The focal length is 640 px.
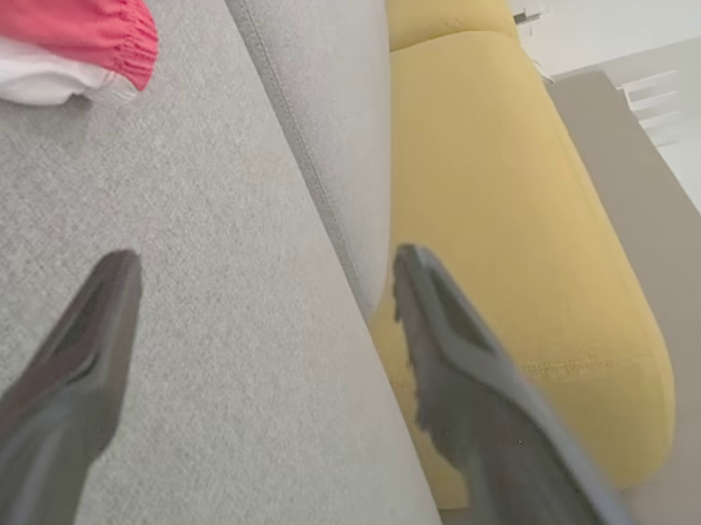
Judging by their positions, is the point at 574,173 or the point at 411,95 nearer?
the point at 574,173

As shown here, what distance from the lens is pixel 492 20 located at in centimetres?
172.0

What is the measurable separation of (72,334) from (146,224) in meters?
0.16

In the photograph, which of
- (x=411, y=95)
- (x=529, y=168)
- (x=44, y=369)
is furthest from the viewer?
(x=411, y=95)

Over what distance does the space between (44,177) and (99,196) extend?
2.7 centimetres

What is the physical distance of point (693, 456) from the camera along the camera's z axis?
99.6 cm

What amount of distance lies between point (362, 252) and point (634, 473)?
48.0cm

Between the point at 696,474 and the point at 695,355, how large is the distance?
224mm

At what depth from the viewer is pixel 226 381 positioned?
278mm

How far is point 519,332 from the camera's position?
84.9 centimetres

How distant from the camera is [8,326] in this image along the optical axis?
0.17 m

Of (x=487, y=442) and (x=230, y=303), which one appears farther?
(x=230, y=303)

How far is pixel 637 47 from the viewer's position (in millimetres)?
1976

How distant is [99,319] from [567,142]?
1267mm

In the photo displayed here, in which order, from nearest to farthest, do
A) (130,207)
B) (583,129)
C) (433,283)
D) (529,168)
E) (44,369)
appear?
(44,369), (433,283), (130,207), (529,168), (583,129)

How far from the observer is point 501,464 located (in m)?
0.07

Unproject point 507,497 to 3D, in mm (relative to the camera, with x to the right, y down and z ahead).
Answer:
(16, 25, 72)

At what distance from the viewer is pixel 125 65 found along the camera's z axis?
193 millimetres

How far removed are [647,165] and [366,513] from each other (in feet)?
4.44

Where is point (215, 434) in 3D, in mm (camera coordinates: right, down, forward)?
(-55, 70, 260)

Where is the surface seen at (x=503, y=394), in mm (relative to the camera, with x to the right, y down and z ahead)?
(18, 15, 79)

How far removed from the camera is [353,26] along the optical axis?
879 mm

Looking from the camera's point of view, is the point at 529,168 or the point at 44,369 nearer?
the point at 44,369
